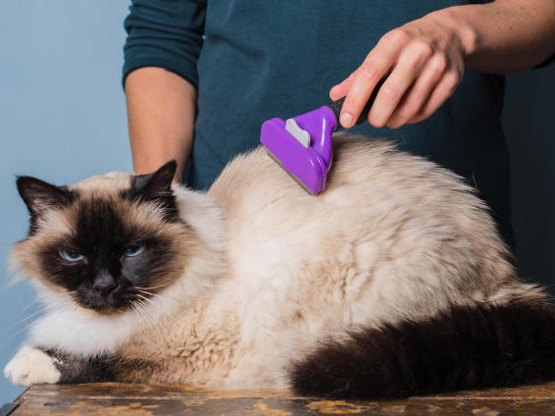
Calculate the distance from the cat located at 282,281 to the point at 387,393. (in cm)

11.1 cm.

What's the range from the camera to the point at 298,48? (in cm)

82.9 cm.

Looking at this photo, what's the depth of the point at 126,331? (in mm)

669 mm.

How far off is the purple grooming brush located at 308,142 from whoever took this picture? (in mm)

660 mm.

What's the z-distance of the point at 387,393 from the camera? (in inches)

24.0 in.

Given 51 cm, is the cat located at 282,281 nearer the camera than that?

No.

